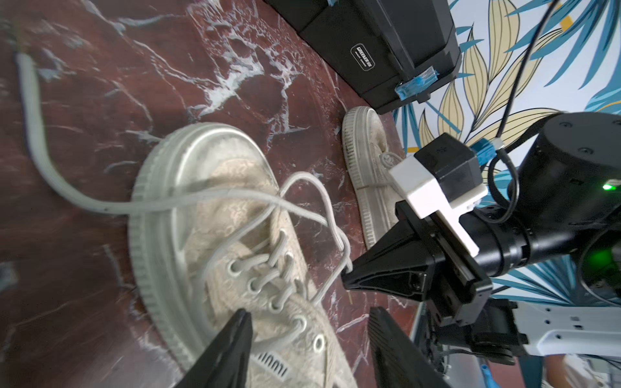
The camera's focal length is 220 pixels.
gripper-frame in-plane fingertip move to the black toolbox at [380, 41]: right 111 millimeters, then up 133 millimeters
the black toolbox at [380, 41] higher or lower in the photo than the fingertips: higher
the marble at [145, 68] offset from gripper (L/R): left 119 millimeters
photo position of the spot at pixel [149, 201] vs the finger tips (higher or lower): higher
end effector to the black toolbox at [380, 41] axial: 340 millimeters
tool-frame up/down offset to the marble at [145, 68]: up 93 millimeters
